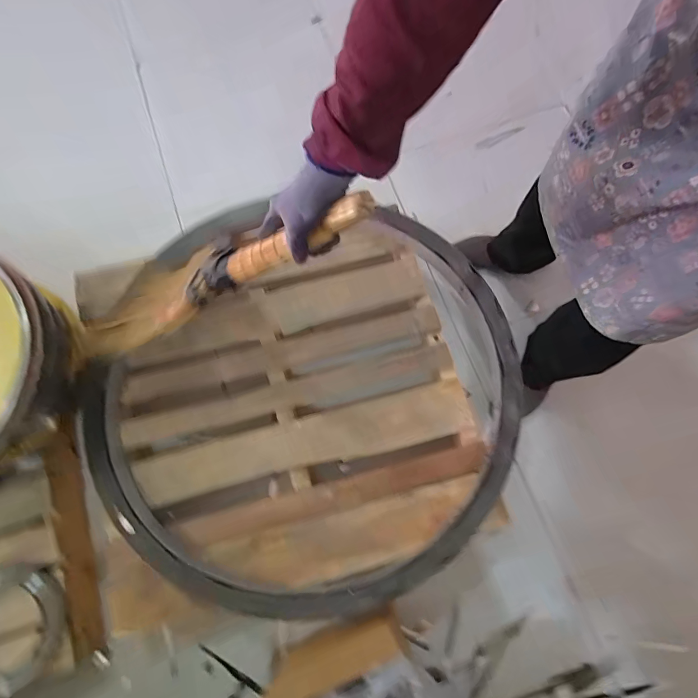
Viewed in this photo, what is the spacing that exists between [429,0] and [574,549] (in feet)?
3.196

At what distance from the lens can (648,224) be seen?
1.737ft

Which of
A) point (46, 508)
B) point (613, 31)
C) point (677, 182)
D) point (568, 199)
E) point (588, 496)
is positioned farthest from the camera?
point (613, 31)

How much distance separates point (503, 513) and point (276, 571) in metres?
0.456

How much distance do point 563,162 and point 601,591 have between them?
86.1 centimetres

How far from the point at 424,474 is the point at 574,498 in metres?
0.286

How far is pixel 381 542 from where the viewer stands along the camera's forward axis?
2.351 ft

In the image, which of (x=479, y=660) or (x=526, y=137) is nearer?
(x=479, y=660)

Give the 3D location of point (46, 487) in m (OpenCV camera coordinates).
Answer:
(-0.617, 0.290, 0.784)

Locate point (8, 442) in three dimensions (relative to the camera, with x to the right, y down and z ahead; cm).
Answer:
(-58.3, 16.6, 67.0)

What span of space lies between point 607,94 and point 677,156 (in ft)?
0.391

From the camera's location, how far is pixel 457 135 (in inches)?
46.11

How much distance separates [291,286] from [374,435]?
40.2cm

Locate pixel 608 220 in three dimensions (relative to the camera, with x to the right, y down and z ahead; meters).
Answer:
(0.382, -0.184, 0.562)

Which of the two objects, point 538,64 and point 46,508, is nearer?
point 46,508

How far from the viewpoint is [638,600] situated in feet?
2.509

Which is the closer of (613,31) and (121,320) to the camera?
(121,320)

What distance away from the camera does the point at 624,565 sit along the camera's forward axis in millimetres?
762

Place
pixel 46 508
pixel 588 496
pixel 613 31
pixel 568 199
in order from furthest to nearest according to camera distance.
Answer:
pixel 613 31
pixel 46 508
pixel 588 496
pixel 568 199

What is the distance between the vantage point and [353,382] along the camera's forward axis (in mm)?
870

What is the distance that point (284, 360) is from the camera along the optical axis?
87.0 centimetres

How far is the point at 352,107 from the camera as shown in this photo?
1.251 feet

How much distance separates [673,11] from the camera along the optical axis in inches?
16.70
